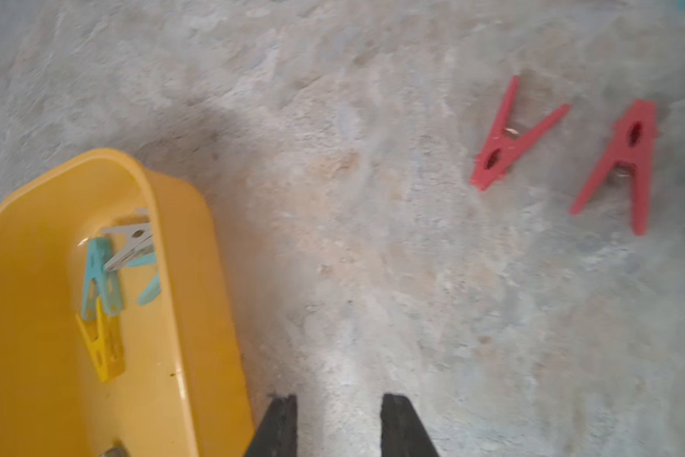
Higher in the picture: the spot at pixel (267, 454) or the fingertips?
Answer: The fingertips.
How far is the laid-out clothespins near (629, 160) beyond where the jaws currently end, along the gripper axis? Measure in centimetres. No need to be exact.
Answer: 11cm.
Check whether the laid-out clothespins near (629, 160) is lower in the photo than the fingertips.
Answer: No.
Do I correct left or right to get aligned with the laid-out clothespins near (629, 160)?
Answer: Right.
